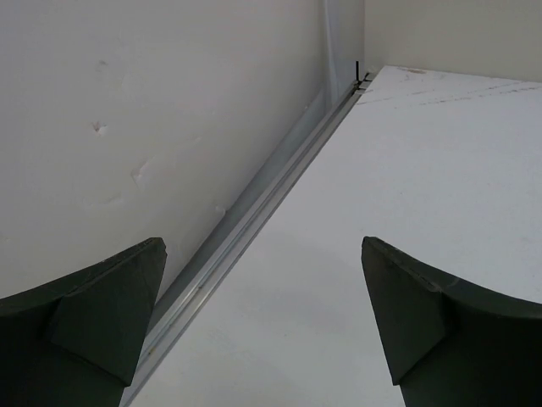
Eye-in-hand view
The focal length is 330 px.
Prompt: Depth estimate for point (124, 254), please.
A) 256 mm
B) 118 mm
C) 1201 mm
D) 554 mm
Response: B

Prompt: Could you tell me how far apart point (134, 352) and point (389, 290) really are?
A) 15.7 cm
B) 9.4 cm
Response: B

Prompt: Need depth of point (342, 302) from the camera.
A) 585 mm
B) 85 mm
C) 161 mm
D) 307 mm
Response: D

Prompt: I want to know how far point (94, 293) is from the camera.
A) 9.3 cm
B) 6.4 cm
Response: A

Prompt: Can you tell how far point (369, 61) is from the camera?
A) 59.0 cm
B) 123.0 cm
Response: A

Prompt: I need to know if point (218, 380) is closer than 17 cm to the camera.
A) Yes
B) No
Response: B

